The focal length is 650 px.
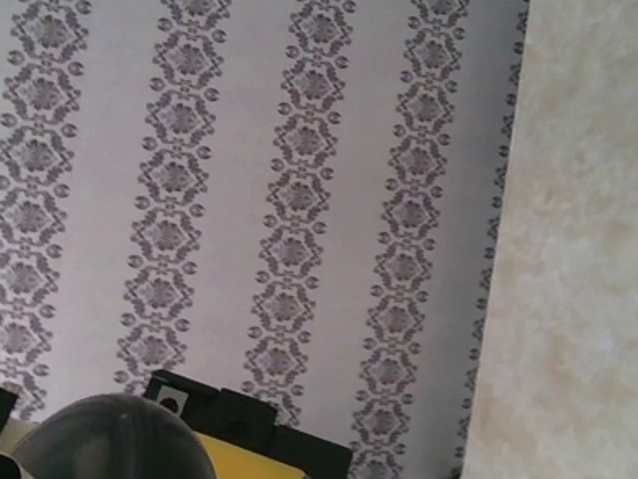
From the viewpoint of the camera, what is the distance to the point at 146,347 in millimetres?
645

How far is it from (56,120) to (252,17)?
0.746ft

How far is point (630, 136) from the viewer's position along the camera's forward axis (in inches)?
21.53

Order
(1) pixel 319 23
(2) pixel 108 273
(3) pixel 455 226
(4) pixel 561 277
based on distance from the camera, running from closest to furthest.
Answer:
1. (4) pixel 561 277
2. (2) pixel 108 273
3. (1) pixel 319 23
4. (3) pixel 455 226

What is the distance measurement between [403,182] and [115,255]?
325mm

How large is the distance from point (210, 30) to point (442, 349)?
1.425ft

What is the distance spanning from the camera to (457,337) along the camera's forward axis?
761 mm

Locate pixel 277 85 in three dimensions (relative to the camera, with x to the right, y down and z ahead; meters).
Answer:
(-0.045, -0.161, 0.691)

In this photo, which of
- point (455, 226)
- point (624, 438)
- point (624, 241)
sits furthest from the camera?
point (455, 226)

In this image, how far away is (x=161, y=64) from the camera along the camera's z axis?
0.65m

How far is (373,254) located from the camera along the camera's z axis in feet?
2.39

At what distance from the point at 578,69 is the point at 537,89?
5.7 cm

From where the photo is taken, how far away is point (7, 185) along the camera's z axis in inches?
23.63

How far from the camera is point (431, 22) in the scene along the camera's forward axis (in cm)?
74.8

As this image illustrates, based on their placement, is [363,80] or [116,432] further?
[363,80]

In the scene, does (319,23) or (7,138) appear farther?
(319,23)

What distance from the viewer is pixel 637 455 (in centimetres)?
48.4

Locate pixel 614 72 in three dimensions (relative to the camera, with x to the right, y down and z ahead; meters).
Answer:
(0.247, -0.139, 0.575)

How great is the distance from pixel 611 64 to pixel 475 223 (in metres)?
0.24

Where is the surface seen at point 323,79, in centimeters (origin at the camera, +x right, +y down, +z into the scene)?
(0.3, -17.1, 70.7)

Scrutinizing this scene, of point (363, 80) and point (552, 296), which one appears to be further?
point (363, 80)

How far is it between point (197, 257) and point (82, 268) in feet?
0.38

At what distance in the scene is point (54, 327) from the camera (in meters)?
0.61
